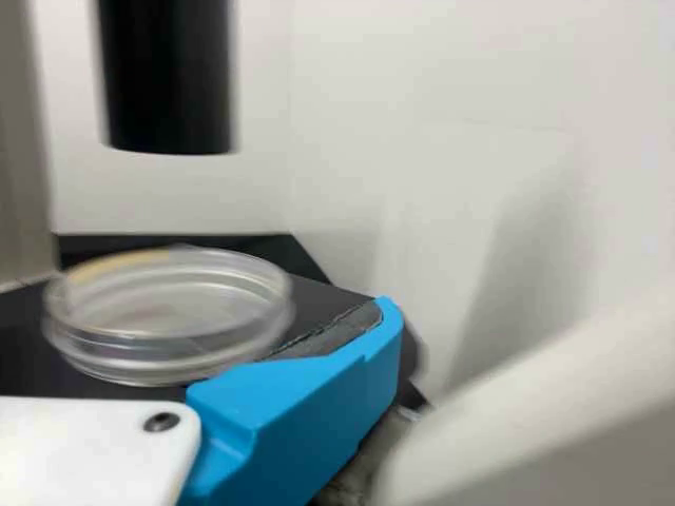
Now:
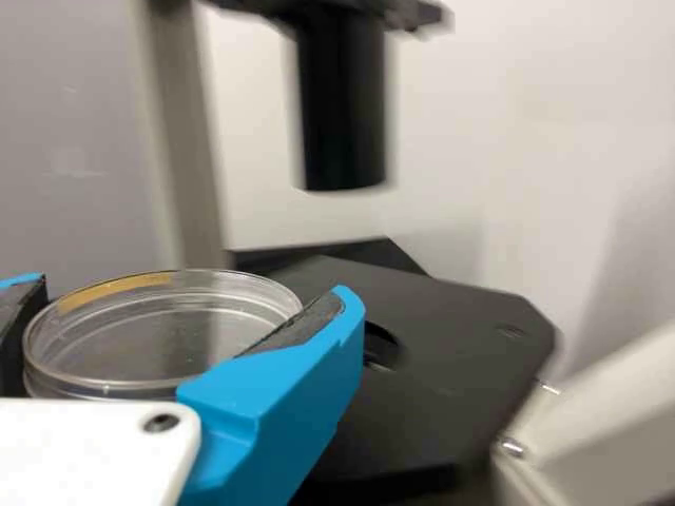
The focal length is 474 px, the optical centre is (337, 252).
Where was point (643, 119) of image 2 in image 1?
[529, 123]
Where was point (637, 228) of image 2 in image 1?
[515, 235]
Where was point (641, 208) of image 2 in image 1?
[521, 215]
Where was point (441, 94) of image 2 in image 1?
[341, 85]
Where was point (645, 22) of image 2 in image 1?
[540, 20]
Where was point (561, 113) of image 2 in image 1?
[452, 112]
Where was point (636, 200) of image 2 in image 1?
[516, 207]
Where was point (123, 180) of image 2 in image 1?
out of view
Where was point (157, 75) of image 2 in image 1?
out of view
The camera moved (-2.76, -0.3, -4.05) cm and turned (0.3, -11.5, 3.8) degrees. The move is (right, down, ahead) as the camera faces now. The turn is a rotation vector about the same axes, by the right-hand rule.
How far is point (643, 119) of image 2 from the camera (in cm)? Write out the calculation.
In image 1: (529, 123)
Lens distortion: small
Corrected for the turn = (529, 123) rotated by (-0.3, 11.5, -3.8) degrees = (640, 95)
Shift in y = 95 - 119 = -24 px
Pixels from centre = 95 - 252 = -157 px
Depth = (focal length * move down - pixels from centre * move ahead) / shift = (474 * (-0.3) - (-157) * (-4.05)) / (-24) = (-142.2 - 635.85) / (-24) = -778.05 / (-24) = 32.4 cm
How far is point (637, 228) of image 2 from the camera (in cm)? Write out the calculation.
In image 1: (515, 235)
Lens distortion: small
Corrected for the turn = (515, 235) rotated by (-0.3, 11.5, -3.8) degrees = (632, 219)
Shift in y = 219 - 228 = -9 px, too small to triangulate
Depth by eye ≈ 33.2 cm
